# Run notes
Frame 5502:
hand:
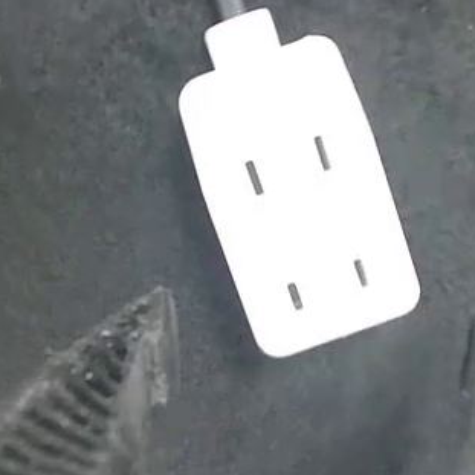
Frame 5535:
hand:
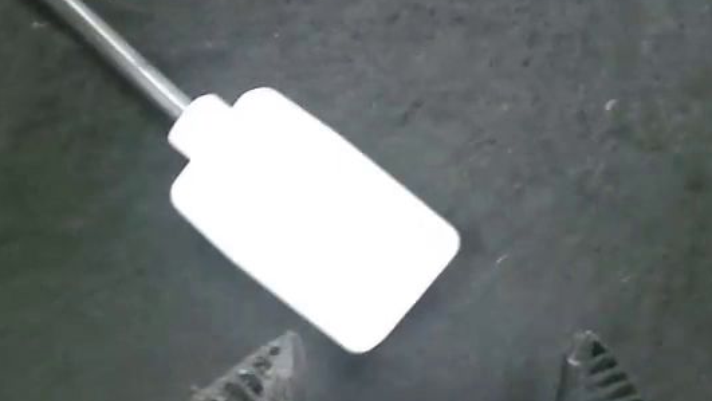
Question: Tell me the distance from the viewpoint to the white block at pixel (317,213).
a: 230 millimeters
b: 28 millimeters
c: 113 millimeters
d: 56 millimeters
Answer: c: 113 millimeters

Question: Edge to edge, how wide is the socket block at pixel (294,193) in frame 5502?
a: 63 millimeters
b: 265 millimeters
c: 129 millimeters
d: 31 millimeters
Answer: d: 31 millimeters

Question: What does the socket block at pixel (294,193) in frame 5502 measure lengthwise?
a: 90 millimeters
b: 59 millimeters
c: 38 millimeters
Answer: b: 59 millimeters

